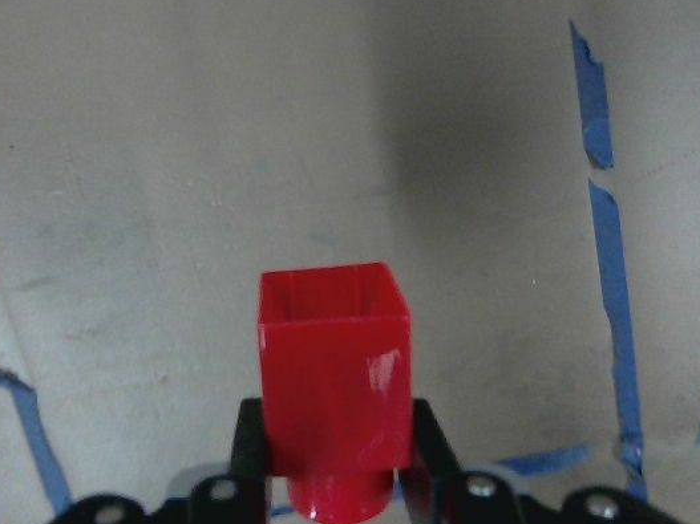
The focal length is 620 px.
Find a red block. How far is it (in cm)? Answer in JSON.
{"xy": [334, 324], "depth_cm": 12.4}
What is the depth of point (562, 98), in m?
0.227
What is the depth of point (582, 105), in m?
0.227
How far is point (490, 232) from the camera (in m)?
0.237
